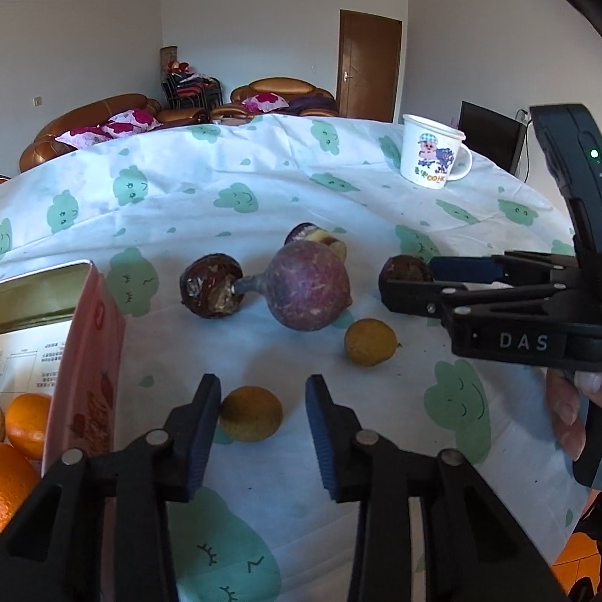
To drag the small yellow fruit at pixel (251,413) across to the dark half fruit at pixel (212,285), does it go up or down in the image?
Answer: up
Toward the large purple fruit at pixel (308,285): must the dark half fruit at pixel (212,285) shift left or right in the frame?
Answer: right
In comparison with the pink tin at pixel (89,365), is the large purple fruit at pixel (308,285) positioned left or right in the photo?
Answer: right
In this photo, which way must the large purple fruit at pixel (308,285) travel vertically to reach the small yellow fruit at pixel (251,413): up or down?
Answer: down
